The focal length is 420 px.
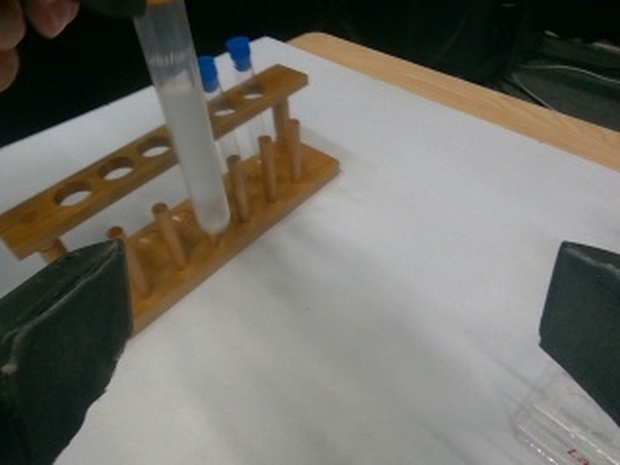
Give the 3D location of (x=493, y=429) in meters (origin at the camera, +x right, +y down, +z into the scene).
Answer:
(0.097, 0.104, 0.227)

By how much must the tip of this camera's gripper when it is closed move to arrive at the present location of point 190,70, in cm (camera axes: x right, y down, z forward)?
(-4.4, -6.1, 2.7)

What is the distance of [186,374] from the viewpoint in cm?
25.3

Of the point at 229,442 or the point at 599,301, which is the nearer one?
the point at 599,301

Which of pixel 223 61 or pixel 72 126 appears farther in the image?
pixel 223 61

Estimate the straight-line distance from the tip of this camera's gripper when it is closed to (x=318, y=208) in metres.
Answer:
0.24

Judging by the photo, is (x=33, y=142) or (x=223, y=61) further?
(x=223, y=61)

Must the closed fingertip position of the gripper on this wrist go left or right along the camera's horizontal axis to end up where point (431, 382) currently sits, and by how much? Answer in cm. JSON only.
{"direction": "right", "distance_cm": 6.6}

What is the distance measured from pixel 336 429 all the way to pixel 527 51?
1.93 meters

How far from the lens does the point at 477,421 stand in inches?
9.04

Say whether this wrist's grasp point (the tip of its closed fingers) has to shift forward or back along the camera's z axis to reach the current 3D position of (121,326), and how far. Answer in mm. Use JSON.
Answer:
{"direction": "back", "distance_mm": 32}

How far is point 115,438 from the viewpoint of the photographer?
22.8cm

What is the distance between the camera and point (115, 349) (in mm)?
79

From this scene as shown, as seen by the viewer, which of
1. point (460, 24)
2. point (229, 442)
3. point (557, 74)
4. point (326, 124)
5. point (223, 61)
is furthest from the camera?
point (557, 74)

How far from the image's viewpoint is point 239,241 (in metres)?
0.31

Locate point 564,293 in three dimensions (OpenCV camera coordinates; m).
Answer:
(0.049, 0.012, 0.083)

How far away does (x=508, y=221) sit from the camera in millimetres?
331

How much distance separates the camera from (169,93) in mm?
142

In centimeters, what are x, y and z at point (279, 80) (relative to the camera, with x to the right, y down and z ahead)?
(-2.4, -11.9, 33.0)

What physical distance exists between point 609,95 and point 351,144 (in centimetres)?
164.8

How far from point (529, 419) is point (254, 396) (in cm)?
15.0

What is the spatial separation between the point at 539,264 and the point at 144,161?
0.28m

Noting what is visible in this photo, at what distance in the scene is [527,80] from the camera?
1.71 m

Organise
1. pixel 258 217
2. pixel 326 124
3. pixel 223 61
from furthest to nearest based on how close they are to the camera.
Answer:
pixel 223 61 > pixel 326 124 > pixel 258 217

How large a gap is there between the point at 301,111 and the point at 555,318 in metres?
0.41

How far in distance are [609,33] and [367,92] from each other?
6.206 feet

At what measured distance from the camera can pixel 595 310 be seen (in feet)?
0.25
